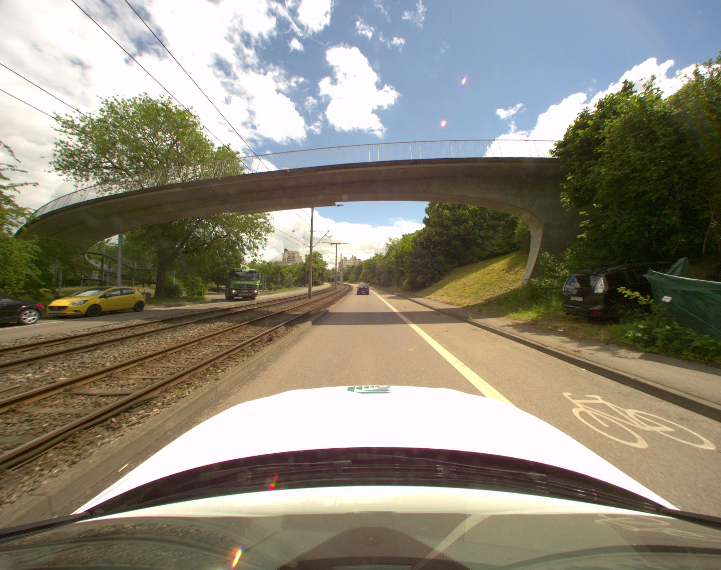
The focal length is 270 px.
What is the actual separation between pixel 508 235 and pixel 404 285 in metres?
15.0

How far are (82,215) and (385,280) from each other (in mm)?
55157

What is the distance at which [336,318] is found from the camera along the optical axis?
40.9ft

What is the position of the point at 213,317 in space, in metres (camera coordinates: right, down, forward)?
(-6.75, 1.50, 12.00)

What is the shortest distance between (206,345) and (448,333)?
281 inches

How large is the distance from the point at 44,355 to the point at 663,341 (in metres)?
12.8

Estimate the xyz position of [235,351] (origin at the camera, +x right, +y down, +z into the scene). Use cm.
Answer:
(-318, 164, 660)

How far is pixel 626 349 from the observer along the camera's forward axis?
559 centimetres

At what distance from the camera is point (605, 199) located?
31.0 ft

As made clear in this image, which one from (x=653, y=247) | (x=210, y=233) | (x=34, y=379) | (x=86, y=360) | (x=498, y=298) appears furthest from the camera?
(x=210, y=233)

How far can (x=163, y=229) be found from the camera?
2412 centimetres

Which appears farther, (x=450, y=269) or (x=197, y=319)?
(x=450, y=269)

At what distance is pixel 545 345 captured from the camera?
619cm

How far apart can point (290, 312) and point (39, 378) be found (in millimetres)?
11653

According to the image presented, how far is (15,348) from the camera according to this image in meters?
6.37

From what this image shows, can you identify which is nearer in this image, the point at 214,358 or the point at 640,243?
the point at 214,358

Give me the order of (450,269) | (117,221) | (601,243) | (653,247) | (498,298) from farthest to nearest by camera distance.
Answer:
(450,269) → (117,221) → (498,298) → (601,243) → (653,247)

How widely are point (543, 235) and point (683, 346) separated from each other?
41.6 feet

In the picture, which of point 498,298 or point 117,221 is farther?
point 117,221

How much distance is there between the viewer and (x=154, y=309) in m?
18.3

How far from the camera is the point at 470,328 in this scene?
9.50 m

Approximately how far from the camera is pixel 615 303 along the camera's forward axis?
757 centimetres

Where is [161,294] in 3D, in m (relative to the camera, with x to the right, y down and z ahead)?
(-19.57, 1.03, 25.90)
